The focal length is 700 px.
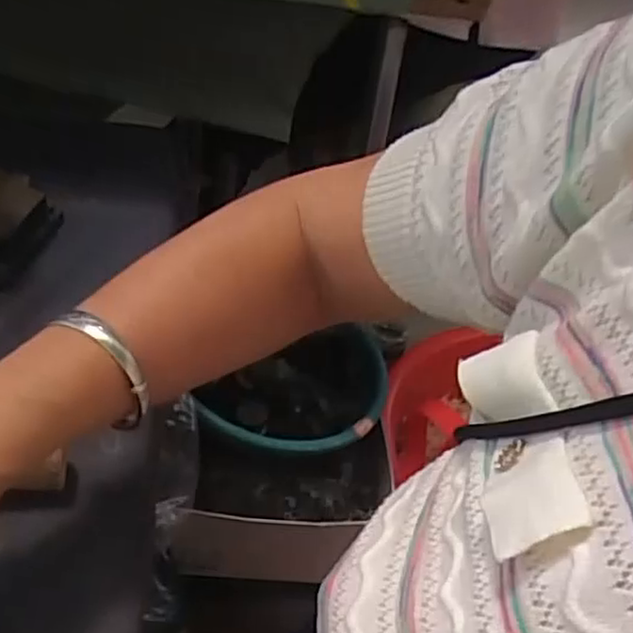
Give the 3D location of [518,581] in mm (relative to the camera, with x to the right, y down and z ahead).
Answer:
(55, 73, 190)

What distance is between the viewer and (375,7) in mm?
595

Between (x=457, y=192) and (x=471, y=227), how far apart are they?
0.01 meters

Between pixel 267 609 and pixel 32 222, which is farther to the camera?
pixel 267 609

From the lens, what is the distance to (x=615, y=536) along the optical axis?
17.0 cm

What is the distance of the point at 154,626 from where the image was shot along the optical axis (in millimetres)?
645

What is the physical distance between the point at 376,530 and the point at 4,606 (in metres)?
0.17

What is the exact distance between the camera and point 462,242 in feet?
0.88

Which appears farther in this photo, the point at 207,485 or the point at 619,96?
the point at 207,485

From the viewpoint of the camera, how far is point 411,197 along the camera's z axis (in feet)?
0.95

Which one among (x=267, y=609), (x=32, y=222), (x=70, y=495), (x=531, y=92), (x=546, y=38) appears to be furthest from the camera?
(x=546, y=38)

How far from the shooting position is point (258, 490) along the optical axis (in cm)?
76.9

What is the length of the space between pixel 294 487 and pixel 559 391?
0.60m

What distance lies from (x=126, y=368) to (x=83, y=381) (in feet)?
0.07

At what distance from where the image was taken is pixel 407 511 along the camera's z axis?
275 millimetres

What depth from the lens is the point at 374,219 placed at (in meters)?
0.30

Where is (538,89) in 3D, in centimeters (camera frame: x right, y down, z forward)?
(7.4, -7.5, 25.4)

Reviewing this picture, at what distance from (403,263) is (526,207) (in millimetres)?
66

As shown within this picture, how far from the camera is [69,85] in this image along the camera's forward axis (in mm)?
739

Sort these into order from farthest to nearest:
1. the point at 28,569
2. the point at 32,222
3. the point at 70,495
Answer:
the point at 32,222
the point at 70,495
the point at 28,569

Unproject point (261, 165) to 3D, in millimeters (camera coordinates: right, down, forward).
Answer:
(-109, -284, 1385)

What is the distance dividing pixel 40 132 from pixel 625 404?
0.70 metres

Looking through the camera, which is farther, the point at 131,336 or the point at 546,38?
the point at 546,38
